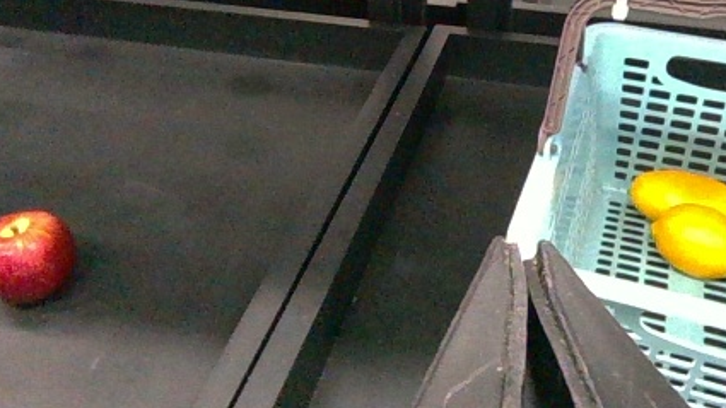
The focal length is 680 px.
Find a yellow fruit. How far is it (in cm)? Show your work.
Pixel: (701, 243)
Edge pixels: (676, 267), (725, 217)
Apparent size = √((725 - 676)² + (267 - 217)²) = 70 px
Actual size ≈ 6.4 cm
Distance = focal length × actual size / apparent size = 680 × 6.4 / 70 = 62.2 cm
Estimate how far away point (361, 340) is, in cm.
57.1
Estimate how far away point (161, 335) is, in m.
0.57
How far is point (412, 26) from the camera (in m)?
0.99
